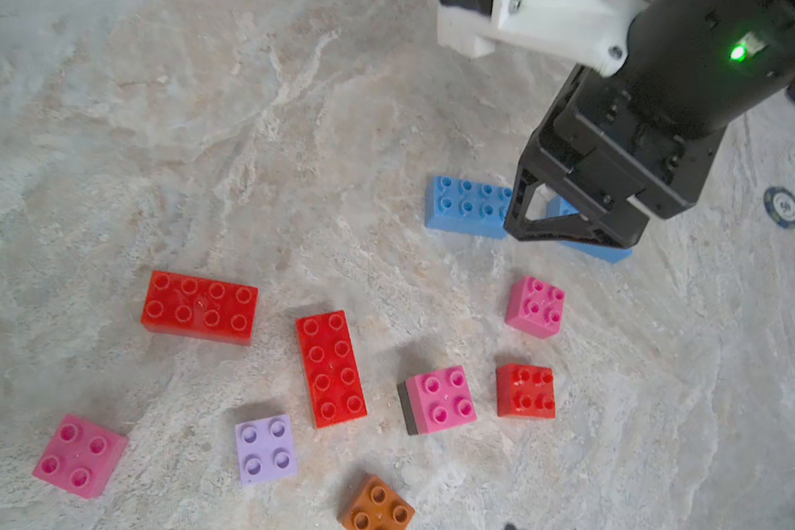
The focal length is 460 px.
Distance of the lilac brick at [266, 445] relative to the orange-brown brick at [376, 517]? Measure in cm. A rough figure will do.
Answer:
7 centimeters
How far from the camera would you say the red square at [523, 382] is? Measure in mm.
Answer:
299 millimeters
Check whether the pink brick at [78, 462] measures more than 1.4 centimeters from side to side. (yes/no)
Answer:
Yes
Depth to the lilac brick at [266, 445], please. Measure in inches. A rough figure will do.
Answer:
10 inches
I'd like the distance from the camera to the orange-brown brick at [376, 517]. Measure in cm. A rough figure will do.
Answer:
26 centimeters
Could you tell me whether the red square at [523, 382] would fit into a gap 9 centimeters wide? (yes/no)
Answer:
Yes
